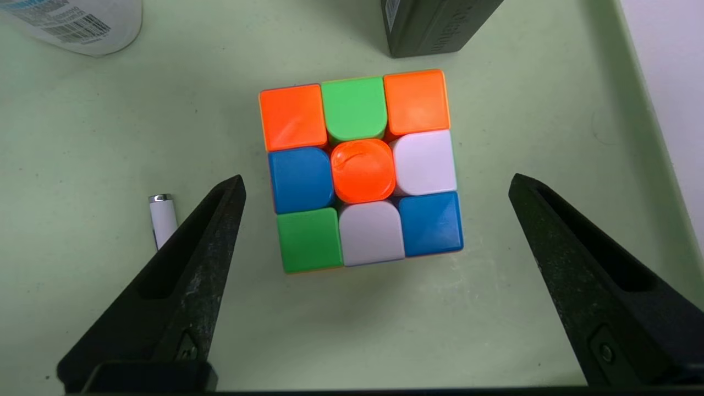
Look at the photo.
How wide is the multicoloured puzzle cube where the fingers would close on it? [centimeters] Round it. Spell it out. Five centimetres
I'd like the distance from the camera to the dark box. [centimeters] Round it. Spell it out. Thirteen centimetres
